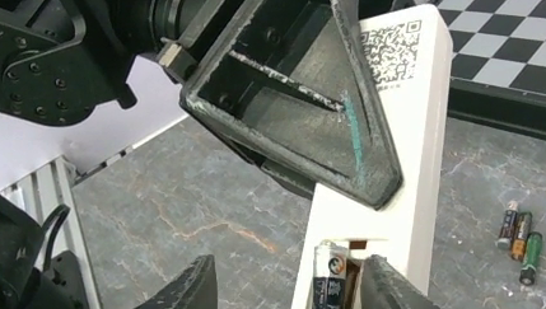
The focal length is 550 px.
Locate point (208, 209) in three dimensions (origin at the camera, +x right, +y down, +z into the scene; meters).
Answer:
(-0.067, 0.057, 0.572)

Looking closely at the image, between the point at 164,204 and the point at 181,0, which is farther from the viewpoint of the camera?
the point at 164,204

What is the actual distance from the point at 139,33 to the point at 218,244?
0.952 ft

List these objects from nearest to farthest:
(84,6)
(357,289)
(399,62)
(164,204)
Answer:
(357,289) → (399,62) → (84,6) → (164,204)

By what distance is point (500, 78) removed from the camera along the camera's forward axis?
0.497m

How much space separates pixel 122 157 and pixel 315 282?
0.592 meters

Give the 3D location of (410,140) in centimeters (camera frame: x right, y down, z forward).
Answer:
(4.2, -0.4, 16.7)

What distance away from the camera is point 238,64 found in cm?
20.0

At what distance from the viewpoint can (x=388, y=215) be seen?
158mm

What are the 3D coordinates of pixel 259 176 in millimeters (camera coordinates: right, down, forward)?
(-14, 24, 581)

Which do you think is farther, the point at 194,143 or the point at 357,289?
the point at 194,143

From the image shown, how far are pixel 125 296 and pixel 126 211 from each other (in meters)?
0.125

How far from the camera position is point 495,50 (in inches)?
20.77

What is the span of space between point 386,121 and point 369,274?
59 millimetres

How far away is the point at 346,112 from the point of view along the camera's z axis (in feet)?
0.581

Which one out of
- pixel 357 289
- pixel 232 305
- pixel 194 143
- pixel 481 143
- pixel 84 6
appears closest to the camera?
pixel 357 289

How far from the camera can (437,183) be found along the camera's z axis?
16.9 centimetres

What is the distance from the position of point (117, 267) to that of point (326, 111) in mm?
433

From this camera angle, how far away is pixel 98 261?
0.574m

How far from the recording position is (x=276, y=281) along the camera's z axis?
46.7cm

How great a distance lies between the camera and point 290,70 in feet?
0.666

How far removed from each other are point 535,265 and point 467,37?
26.7 cm
